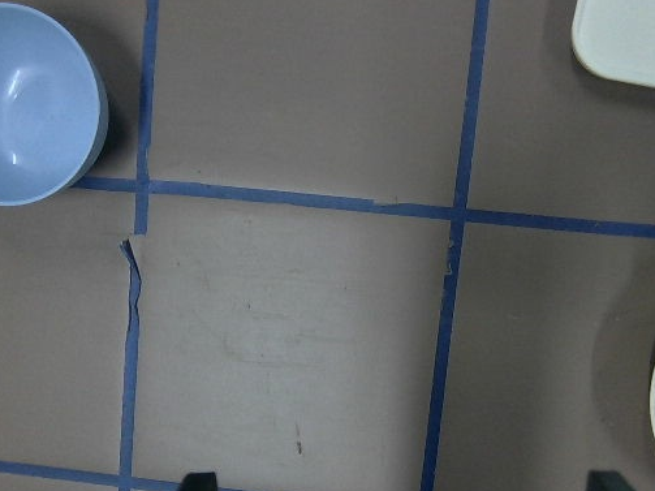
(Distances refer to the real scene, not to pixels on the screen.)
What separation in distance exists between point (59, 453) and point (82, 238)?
0.177 metres

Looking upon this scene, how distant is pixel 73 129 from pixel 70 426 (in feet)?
0.770

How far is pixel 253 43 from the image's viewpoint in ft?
1.498

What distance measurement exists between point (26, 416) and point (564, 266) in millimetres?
440

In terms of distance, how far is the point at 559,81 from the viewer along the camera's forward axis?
1.437 ft

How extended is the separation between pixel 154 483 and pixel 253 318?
0.160m

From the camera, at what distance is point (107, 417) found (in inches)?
19.12

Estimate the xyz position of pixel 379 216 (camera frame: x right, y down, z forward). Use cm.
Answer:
(3.9, -2.2, 45.6)

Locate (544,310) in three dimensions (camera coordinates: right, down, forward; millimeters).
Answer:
(164, 49, 449)

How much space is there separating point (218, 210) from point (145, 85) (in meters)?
0.108

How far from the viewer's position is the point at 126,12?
0.463m

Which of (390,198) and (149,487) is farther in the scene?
(149,487)

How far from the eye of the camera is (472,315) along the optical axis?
454mm

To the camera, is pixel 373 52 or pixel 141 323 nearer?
pixel 373 52

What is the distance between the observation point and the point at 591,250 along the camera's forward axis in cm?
44.3

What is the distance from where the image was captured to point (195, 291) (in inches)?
18.60

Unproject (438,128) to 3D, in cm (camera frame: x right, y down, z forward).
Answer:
(8.2, -8.7, 44.8)

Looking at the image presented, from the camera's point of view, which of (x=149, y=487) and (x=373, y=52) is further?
(x=149, y=487)

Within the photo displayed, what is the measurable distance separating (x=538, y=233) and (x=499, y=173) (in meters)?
0.053

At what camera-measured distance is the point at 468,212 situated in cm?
45.0

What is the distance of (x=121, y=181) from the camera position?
47.2 centimetres
